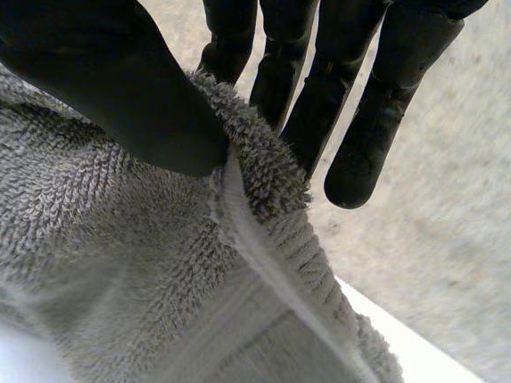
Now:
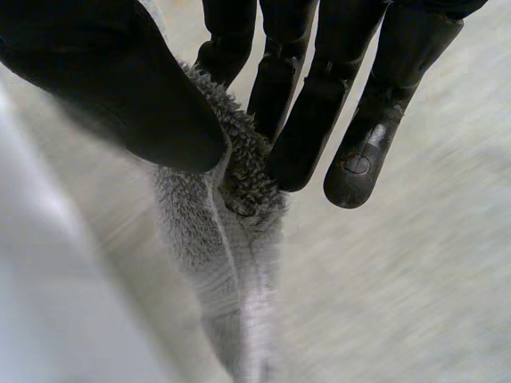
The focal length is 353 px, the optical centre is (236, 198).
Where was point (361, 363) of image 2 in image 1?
[510, 203]
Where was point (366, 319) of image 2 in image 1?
[503, 162]
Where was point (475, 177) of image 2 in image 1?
out of view
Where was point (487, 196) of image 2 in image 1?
out of view
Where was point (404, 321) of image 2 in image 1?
out of view
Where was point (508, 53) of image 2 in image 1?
out of view
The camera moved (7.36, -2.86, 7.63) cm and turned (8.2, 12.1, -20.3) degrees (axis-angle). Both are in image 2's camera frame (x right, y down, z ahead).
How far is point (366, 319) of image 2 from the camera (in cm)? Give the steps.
Same point in image 1: (503, 162)
Lens distortion: small
With the camera's turn undone = (503, 162) rotated by (-8.2, -12.1, 20.3) degrees = (392, 285)
Parallax in y = 285 - 319 = -34 px
Pixels from centre = 285 - 198 = 87 px
Depth = (focal length * move down - pixels from centre * move ahead) / parallax = (353 * (-2.86) - 87 * 7.63) / (-34) = (-1009.58 - 663.81) / (-34) = -1673.39 / (-34) = 49.2 cm
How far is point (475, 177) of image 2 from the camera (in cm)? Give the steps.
Same point in image 1: out of view, so can't triangulate
Estimated depth ≈ 46.7 cm
